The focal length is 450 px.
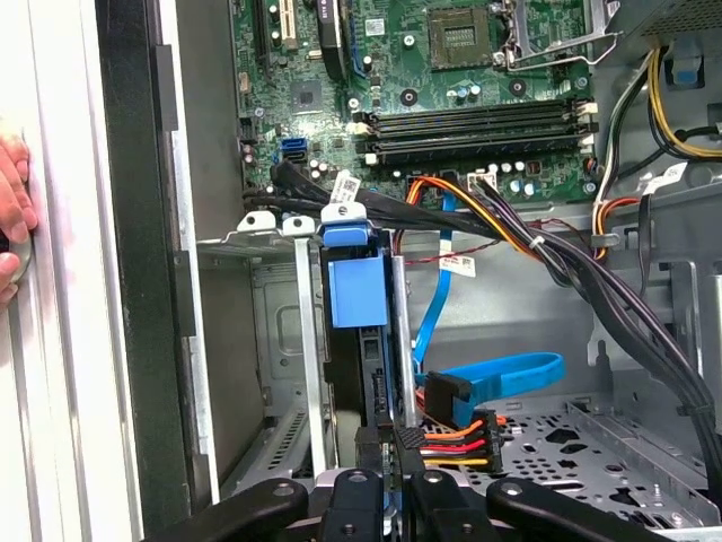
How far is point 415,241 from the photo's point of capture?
323 millimetres

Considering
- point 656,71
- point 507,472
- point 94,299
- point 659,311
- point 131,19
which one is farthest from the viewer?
point 94,299

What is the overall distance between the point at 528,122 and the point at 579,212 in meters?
0.074

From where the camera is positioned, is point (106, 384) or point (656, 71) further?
point (106, 384)

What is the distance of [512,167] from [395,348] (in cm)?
18.1

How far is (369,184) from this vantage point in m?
0.312

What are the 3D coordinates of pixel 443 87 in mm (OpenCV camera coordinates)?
(60, -131, 310)

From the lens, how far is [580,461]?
243mm

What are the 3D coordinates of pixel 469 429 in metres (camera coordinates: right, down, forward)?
(0.045, 0.061, 0.178)

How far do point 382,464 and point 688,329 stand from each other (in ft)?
0.866

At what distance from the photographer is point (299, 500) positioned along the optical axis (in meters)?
0.102

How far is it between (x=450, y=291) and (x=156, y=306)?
0.220 m

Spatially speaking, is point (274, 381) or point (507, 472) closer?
point (507, 472)

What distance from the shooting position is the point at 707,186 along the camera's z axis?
0.200 metres

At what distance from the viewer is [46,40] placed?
34.1 cm

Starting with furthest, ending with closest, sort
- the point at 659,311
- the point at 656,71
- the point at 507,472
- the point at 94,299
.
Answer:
1. the point at 94,299
2. the point at 659,311
3. the point at 656,71
4. the point at 507,472

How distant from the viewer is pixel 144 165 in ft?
0.523

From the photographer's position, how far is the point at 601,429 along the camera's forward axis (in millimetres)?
262

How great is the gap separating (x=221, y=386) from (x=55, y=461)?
221mm

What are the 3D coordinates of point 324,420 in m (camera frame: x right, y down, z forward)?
(-0.014, 0.058, 0.180)

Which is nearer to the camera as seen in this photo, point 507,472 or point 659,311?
point 507,472

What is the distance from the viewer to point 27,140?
34.3cm

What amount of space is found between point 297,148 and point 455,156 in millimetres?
107
